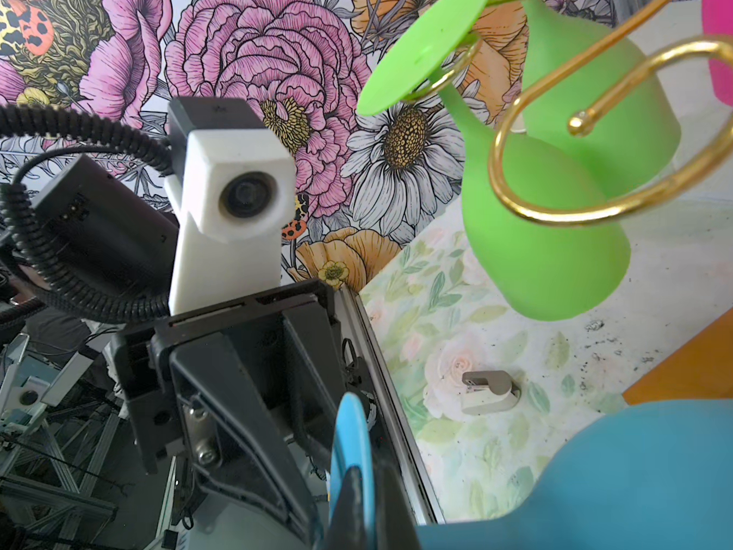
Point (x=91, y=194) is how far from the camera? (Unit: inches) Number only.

7.1

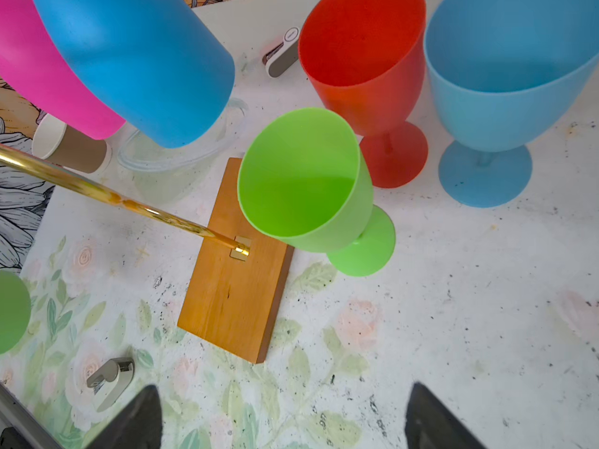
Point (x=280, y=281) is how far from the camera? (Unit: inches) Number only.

13.8

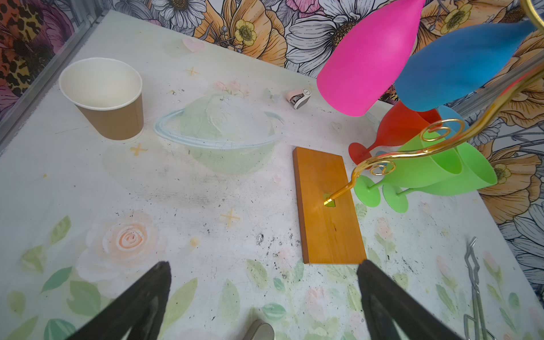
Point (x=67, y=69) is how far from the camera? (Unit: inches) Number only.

9.1

